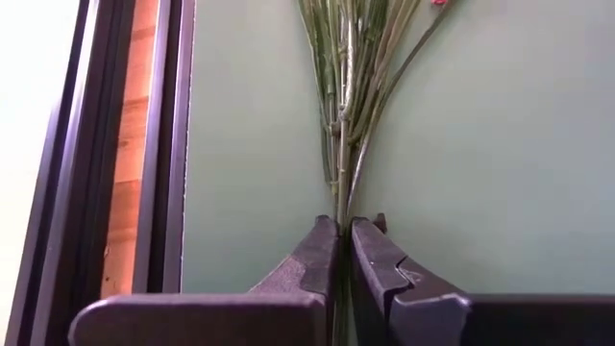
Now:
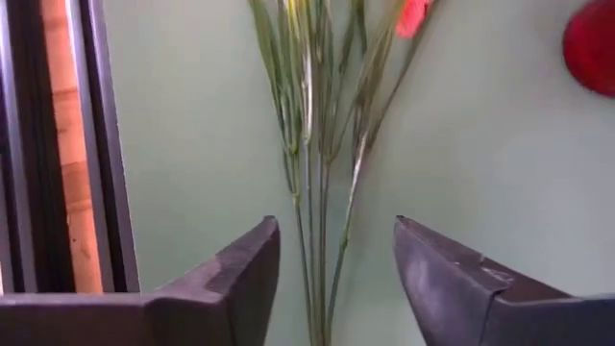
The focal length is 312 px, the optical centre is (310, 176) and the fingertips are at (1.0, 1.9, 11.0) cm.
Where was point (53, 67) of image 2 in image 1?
[129, 77]
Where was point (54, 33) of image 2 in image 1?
[139, 43]
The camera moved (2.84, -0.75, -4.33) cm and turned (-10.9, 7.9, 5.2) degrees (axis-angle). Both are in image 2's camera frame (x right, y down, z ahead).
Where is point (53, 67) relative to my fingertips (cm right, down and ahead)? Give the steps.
In image 1: (129, 77)
Lens distortion: small
With the camera's turn undone = (129, 77) rotated by (10.9, -7.9, -5.2) degrees = (33, 15)
Disparity in y = 15 - 67 = -52 px
Pixels from centre = 15 - 176 = -161 px
Depth = (focal length · move down - pixels from centre · move ahead) / disparity = (312 · (-0.75) - (-161) · (-4.33)) / (-52) = (-234 - 697.13) / (-52) = -931.13 / (-52) = 17.9 cm
Right of the camera ≈ -14.9 cm
Down from the camera ≈ -6.3 cm
Offset = (right, down, depth) - fingertips = (-14.9, -6.3, 17.9) - (1.0, 1.9, 11.0) = (-15.9, -8.2, 6.9) cm
Would the fingertips close on that exact spot? no
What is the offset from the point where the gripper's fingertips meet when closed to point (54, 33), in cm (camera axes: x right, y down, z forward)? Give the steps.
In image 1: (139, 43)
Lens distortion: small
With the camera's turn undone = (139, 43) rotated by (10.9, -7.9, -5.2) degrees = (37, -31)
Disparity in y = -31 - 33 = -64 px
Pixels from centre = -31 - 176 = -207 px
Depth = (focal length · move down - pixels from centre · move ahead) / disparity = (312 · (-0.75) - (-207) · (-4.33)) / (-64) = (-234 - 896.31) / (-64) = -1130.31 / (-64) = 17.7 cm
Right of the camera ≈ -14.7 cm
Down from the camera ≈ -8.2 cm
Offset = (right, down, depth) - fingertips = (-14.7, -8.2, 17.7) - (1.0, 1.9, 11.0) = (-15.7, -10.1, 6.7) cm
Would the fingertips close on that exact spot? no
